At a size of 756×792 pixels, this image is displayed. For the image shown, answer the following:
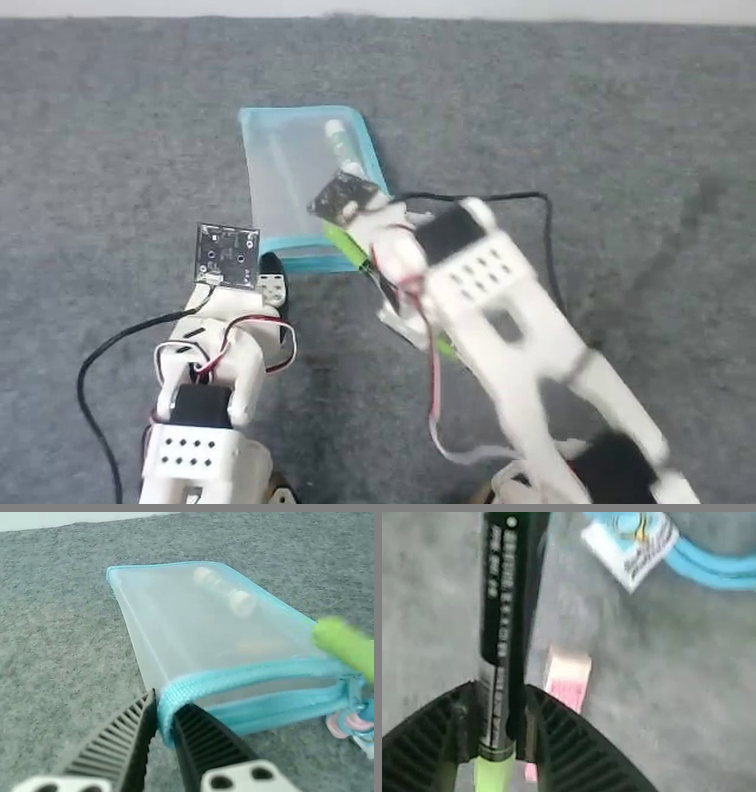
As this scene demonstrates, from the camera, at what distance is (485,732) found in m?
0.128

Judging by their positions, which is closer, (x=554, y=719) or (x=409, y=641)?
(x=554, y=719)

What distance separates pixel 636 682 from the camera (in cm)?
21.5

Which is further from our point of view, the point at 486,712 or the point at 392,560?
the point at 392,560

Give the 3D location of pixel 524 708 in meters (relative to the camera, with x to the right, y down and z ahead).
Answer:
(-0.012, 0.014, 0.128)

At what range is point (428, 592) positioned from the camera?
191 millimetres

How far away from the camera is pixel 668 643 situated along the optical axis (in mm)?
208

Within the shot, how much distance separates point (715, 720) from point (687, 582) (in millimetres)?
67

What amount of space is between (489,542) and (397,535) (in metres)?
0.101

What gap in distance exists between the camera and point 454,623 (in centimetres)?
19.7

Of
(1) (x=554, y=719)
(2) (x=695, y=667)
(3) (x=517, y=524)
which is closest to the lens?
(3) (x=517, y=524)

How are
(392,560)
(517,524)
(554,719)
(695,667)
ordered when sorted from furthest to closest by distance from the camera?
(695,667) → (392,560) → (554,719) → (517,524)

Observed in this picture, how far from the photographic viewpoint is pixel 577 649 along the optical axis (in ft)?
0.676

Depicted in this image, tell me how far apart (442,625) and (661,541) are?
0.091 m

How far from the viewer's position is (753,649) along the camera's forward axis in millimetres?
213

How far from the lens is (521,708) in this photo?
128 millimetres

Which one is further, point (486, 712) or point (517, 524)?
point (486, 712)

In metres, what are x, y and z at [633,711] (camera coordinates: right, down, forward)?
(0.028, 0.026, 0.221)

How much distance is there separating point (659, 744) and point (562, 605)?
8.0cm

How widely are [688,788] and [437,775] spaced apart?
0.167m

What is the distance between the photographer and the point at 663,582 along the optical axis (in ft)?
0.644

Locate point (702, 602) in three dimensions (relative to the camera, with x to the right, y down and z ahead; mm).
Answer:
(53, -20, 201)
